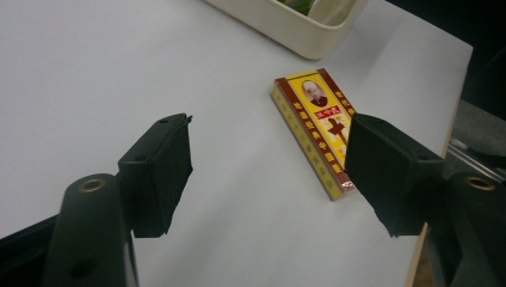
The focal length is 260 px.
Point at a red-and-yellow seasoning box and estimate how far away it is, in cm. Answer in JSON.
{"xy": [315, 108], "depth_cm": 23.5}
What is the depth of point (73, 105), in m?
0.219
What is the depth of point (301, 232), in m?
0.198
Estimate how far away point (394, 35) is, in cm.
36.3
